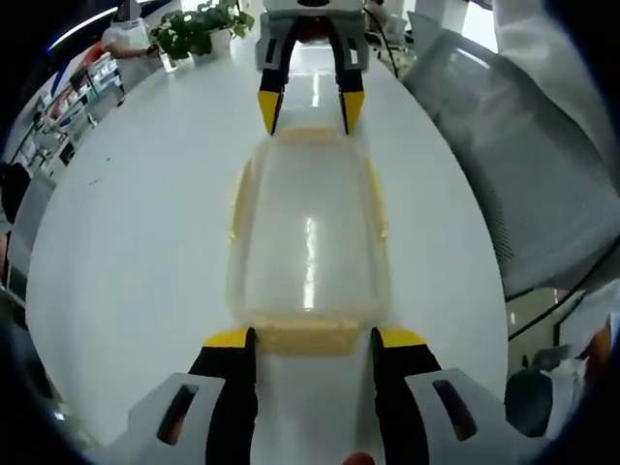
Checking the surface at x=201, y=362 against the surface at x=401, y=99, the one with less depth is the surface at x=201, y=362.
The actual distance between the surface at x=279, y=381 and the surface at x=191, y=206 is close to 0.165 metres.
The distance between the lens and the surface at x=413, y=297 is 0.132 metres.
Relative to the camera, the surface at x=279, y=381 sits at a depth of 0.107 metres.
